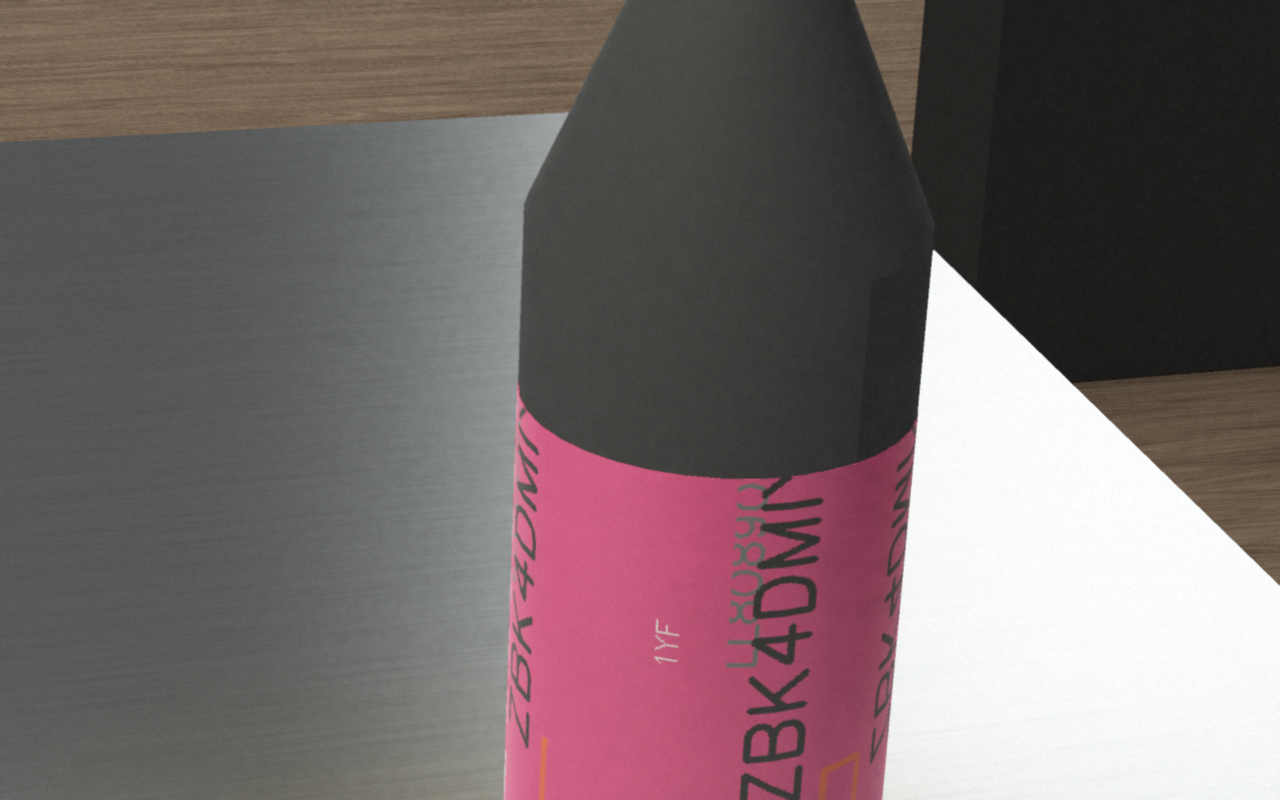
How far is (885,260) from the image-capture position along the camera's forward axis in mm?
531

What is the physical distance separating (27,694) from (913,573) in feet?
0.802

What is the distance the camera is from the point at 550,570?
1.833 ft

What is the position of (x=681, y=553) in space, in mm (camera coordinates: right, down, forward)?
(7, 28, 541)

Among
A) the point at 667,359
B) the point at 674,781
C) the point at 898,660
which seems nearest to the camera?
the point at 667,359

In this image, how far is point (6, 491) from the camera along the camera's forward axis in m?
0.852

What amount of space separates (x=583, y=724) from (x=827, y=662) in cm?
4.7

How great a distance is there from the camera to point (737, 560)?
0.541 meters

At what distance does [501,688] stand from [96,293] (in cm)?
28.8

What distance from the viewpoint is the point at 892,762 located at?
739mm

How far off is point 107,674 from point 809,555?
27.5cm

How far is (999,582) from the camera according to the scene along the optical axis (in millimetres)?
829

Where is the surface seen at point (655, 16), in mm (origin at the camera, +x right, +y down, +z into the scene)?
(3, -67, 525)

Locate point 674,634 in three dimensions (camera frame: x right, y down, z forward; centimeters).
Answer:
(0.6, 4.3, 54.8)

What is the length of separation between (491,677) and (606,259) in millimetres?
262

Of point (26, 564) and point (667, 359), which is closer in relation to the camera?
point (667, 359)

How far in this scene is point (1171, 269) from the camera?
2758mm

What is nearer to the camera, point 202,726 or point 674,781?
point 674,781

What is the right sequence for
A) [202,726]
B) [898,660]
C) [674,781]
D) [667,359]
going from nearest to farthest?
1. [667,359]
2. [674,781]
3. [202,726]
4. [898,660]

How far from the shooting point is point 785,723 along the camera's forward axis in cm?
55.8

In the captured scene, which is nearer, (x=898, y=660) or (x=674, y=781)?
(x=674, y=781)

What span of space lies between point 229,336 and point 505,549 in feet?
0.556

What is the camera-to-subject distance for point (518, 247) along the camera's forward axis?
1043mm
